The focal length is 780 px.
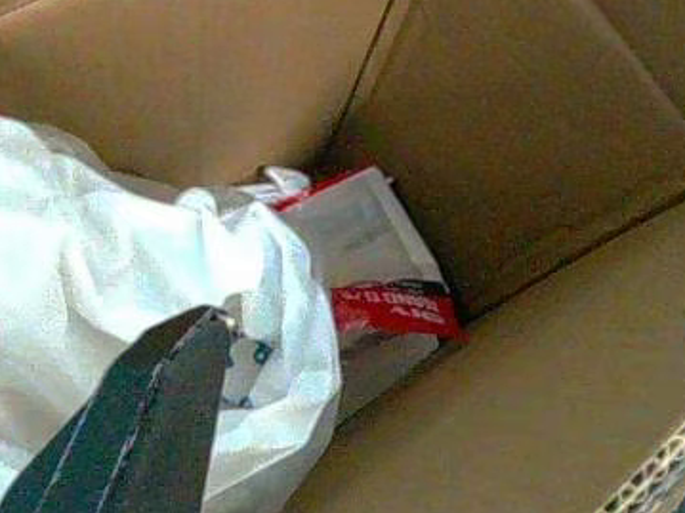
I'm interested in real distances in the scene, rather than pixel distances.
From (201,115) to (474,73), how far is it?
13.4 cm

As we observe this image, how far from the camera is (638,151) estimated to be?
0.317 metres

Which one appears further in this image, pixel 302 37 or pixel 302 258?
pixel 302 37

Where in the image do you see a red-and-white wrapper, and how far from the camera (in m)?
[380,279], 0.458 m

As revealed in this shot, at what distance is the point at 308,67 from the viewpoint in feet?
1.310

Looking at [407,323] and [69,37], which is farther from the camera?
[407,323]

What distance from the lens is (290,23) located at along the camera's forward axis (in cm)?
34.9

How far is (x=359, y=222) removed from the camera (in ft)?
1.608

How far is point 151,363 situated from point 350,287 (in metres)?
0.334

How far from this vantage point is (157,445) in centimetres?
8.5

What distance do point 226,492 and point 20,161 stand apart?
0.097 meters

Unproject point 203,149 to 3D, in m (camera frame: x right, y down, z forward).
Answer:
(-0.072, -0.056, 0.415)

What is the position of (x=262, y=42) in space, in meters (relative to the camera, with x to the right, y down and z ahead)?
(-0.035, -0.095, 0.349)

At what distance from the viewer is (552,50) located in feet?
1.080

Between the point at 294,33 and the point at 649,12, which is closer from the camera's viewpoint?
the point at 649,12

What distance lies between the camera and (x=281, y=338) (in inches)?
8.45

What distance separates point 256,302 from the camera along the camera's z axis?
0.710ft

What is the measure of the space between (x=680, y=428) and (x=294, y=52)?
0.289m
